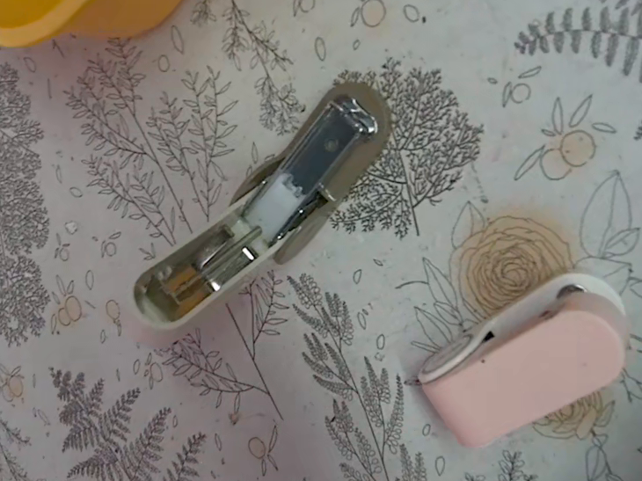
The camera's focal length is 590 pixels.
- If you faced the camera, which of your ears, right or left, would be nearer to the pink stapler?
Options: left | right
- left
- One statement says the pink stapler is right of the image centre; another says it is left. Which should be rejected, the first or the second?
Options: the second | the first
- the second
